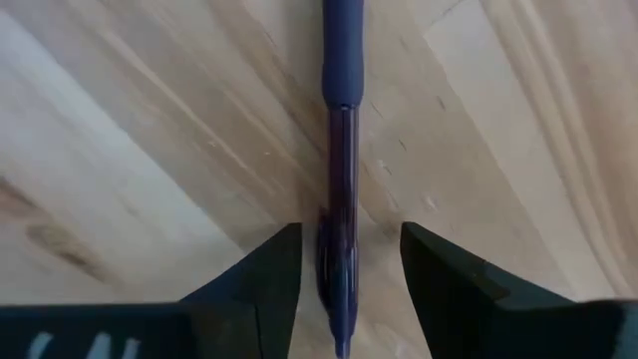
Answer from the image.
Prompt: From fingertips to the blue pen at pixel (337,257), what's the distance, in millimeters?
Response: approximately 10 mm

